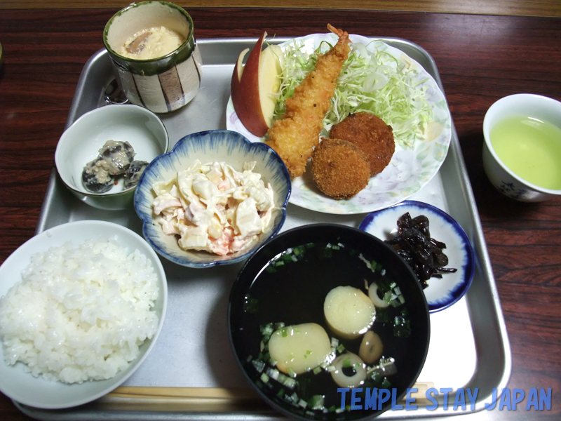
Say the depth of the small white bowl at pixel (210,154). Answer in a sentence.
=> The camera is 33.6 cm from the small white bowl at pixel (210,154).
Quick check: width of the apple slice at pixel (256,87)? Tell me briefly.
=> roughly 3.8 cm
The chopsticks: how long? Tell me briefly.
=> Approximately 21.3 cm.
